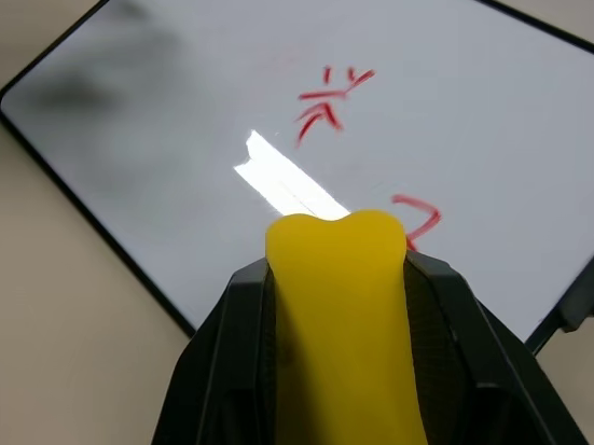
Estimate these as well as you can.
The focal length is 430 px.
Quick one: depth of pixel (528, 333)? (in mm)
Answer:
That's 125 mm.
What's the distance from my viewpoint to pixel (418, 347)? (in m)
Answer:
Approximately 0.083 m.
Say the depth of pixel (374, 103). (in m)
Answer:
Roughly 0.172 m.
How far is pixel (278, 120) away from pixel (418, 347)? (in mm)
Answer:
Close to 121 mm.
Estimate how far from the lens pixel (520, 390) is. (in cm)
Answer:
The depth is 6.0 cm.
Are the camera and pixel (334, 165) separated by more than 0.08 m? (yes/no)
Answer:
yes
